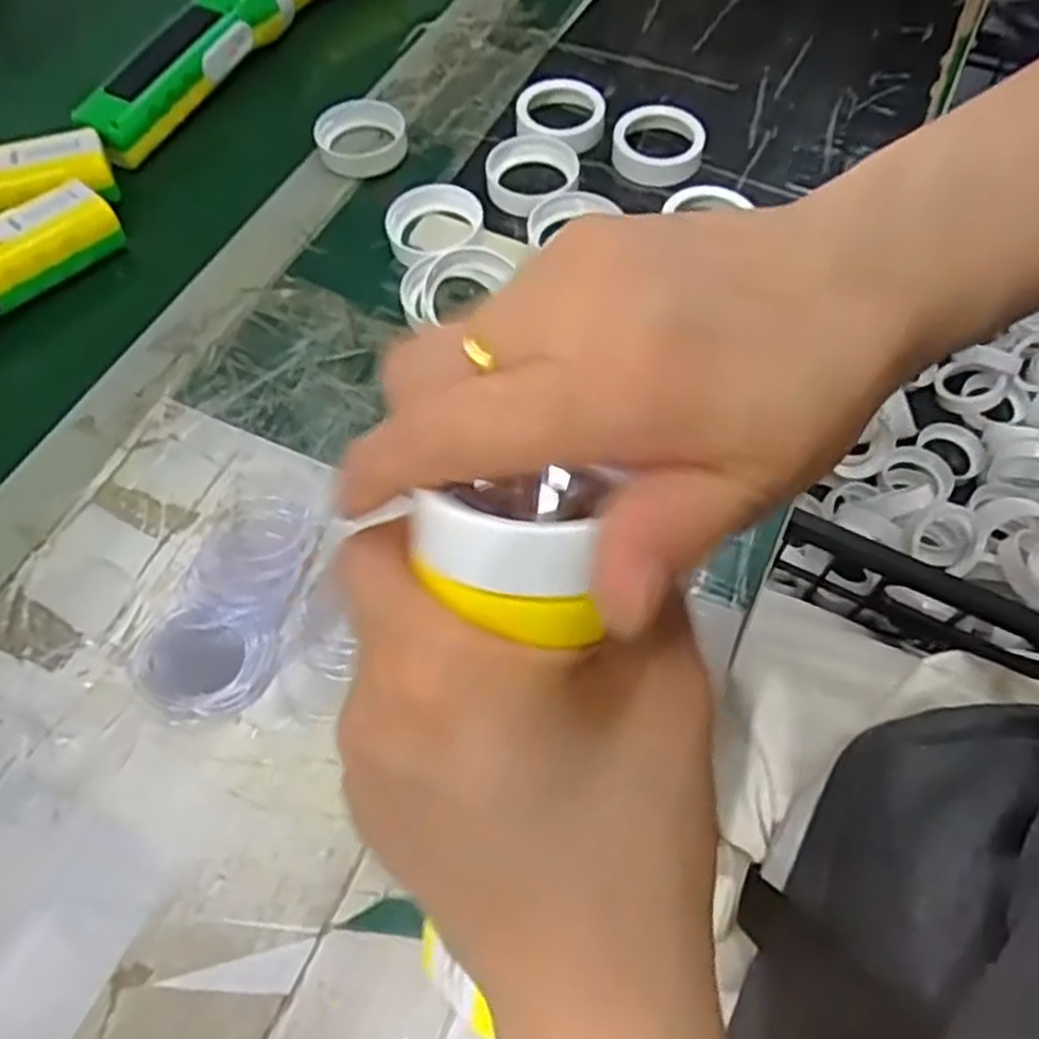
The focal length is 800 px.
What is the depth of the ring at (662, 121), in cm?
47.7
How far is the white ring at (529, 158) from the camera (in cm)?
46.9
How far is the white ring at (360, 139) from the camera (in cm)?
48.9
